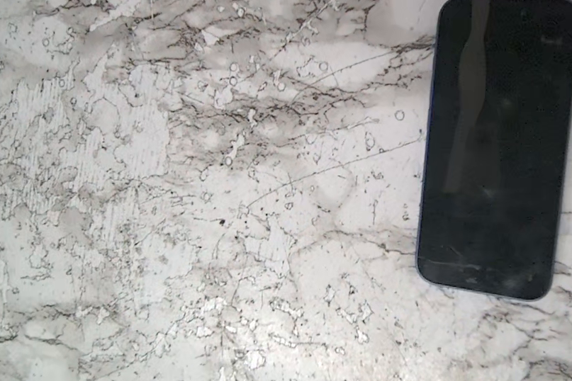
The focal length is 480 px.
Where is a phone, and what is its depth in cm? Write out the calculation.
Pixel: (497, 144)
Edges: (426, 136), (567, 150)
Apparent size = sqrt((567 - 426)^2 + (150 - 136)^2) = 142 px
Real size ≈ 7.1 cm
Depth = focal length * real size / apparent size = 480 * 7.1 / 142 = 24.0 cm
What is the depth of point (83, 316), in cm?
33.3
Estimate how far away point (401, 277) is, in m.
0.273
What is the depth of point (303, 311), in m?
0.289
